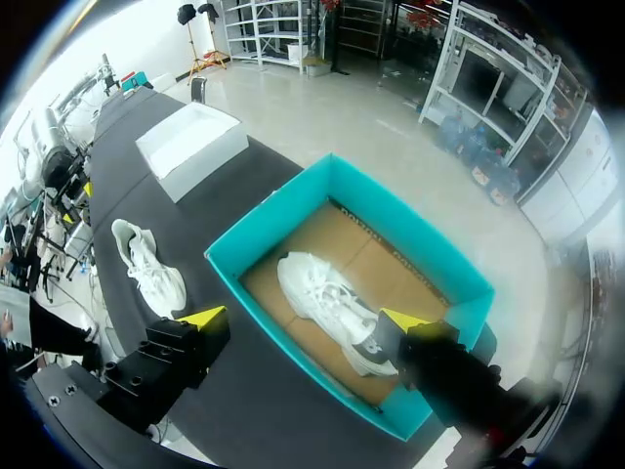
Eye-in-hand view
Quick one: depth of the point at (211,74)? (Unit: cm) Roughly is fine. The camera is separated from the point at (211,74) by 297 centimeters.
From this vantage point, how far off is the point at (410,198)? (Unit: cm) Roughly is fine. The estimated depth of the point at (410,198) from the camera is 147 centimeters.
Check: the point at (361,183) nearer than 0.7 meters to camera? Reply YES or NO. YES
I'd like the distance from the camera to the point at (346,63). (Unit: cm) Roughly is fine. From the lens, the point at (346,63) is about 293 centimeters away.
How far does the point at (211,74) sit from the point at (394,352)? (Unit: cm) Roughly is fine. Going straight from the point at (394,352) to the point at (211,74) covers 492 centimeters.
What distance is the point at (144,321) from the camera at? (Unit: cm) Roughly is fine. The camera sees the point at (144,321) at a depth of 36 centimeters.
